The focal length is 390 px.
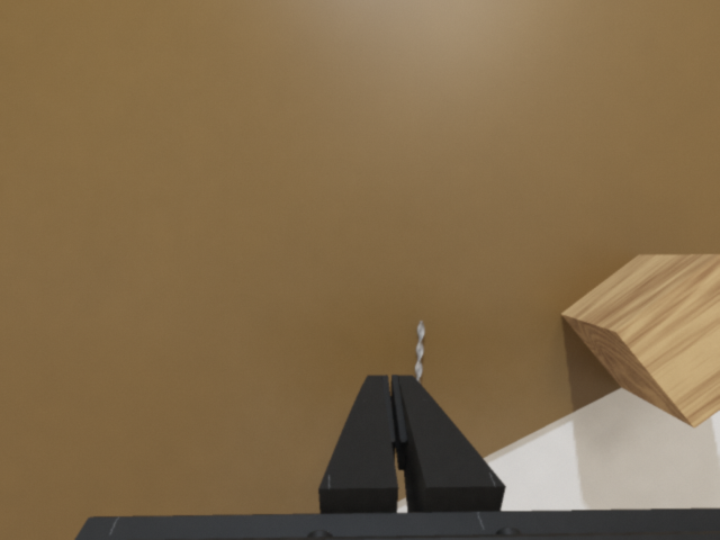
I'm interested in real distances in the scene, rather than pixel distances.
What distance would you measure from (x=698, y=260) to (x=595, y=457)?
0.085 m

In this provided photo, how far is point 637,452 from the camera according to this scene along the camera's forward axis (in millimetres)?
152

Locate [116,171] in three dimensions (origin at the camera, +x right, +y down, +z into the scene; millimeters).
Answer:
(-100, -40, 160)

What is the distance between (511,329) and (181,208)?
0.459 feet

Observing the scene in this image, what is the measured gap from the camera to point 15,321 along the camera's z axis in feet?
0.544

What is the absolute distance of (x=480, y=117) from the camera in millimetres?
150

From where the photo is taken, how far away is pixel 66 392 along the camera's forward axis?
16.5 centimetres

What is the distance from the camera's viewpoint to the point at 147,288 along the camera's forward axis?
16.1cm

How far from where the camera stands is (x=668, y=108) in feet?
0.475

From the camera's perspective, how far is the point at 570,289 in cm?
14.9

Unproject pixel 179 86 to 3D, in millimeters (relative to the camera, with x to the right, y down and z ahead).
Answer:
(-73, -74, 157)

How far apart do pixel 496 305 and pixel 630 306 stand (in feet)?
0.143

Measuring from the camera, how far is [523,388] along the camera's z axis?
15.2cm

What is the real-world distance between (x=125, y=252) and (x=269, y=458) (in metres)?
0.103
